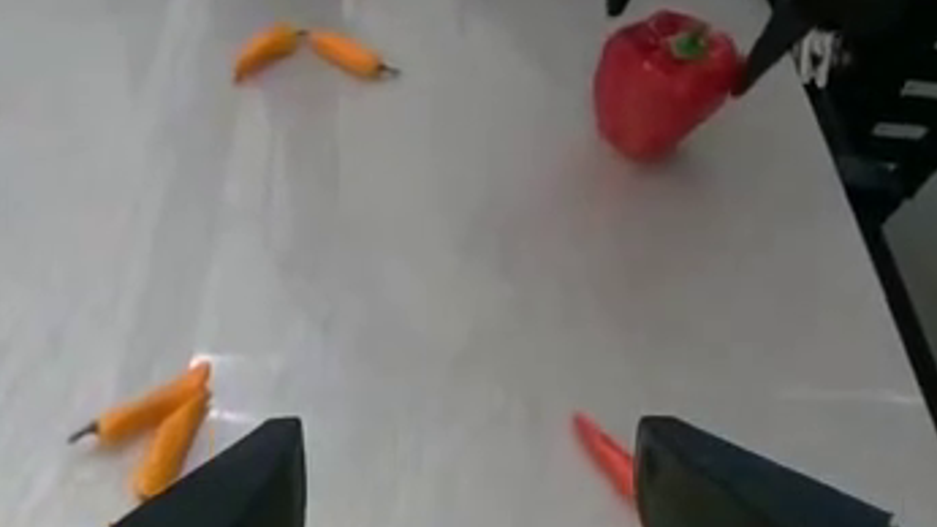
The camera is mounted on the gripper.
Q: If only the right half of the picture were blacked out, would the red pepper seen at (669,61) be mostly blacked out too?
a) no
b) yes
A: b
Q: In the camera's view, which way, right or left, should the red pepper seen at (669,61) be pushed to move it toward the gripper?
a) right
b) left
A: b
